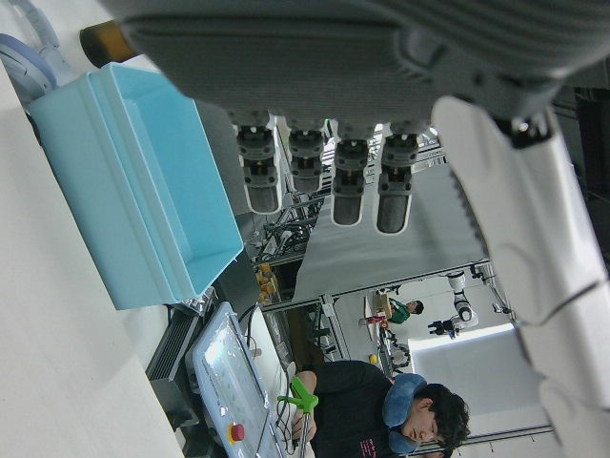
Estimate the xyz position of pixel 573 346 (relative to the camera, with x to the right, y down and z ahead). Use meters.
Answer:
(0.052, 0.023, 0.086)

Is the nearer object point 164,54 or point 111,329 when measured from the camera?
point 164,54

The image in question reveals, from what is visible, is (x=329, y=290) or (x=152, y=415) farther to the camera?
(x=329, y=290)

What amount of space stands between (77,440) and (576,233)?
57.0 centimetres

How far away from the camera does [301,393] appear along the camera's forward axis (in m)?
1.322

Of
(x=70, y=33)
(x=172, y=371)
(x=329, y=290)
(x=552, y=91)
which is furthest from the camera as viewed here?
(x=329, y=290)

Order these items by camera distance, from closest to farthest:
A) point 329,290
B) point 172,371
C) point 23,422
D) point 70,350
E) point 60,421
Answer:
point 23,422, point 60,421, point 70,350, point 172,371, point 329,290

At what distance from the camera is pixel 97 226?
58.4cm

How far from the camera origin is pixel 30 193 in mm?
519

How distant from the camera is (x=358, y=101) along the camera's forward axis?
8.9 centimetres

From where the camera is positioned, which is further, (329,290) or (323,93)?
(329,290)

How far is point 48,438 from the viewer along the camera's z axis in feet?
1.513

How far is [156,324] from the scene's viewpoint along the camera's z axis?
2.715 feet

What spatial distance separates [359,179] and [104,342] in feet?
1.618

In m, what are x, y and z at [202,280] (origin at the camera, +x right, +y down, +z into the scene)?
(-0.157, 0.080, 0.665)

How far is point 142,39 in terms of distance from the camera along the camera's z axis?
0.080 metres

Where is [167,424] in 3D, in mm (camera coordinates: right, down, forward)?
(-207, 293, 655)

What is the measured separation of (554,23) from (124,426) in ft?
2.116

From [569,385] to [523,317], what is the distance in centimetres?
1.7

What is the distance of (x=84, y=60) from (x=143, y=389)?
60.1 cm

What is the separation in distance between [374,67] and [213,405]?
0.782 meters

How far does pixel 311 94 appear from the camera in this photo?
0.287 feet

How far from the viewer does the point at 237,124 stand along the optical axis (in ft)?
0.548
